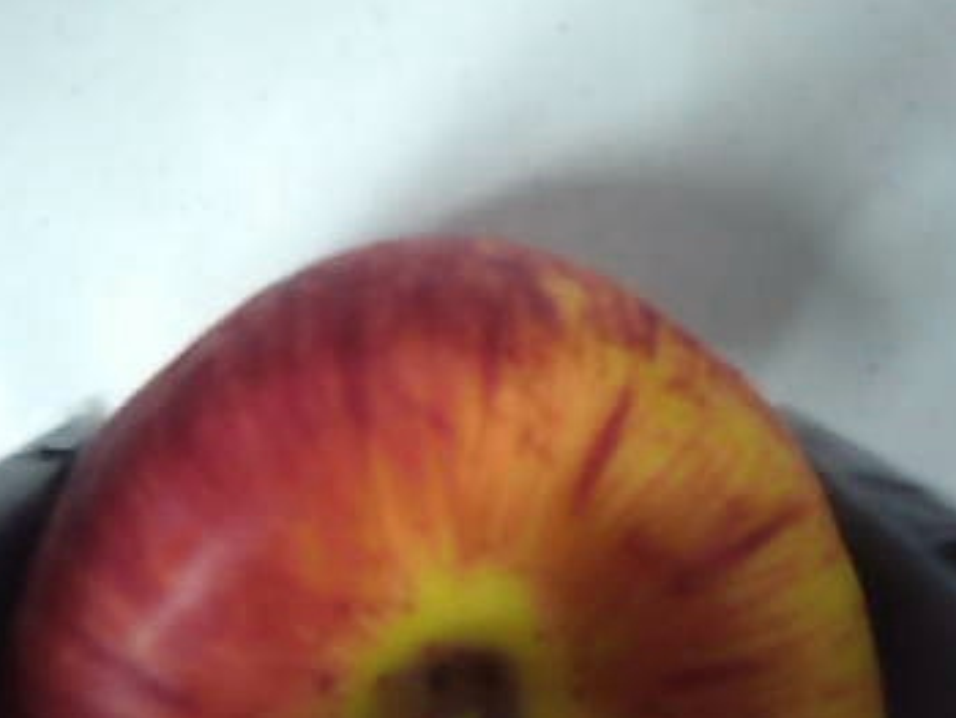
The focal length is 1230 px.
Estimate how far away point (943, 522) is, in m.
0.106
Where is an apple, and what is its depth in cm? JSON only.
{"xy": [441, 509], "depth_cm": 8.2}
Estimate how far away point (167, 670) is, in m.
0.081
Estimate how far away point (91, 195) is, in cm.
15.0
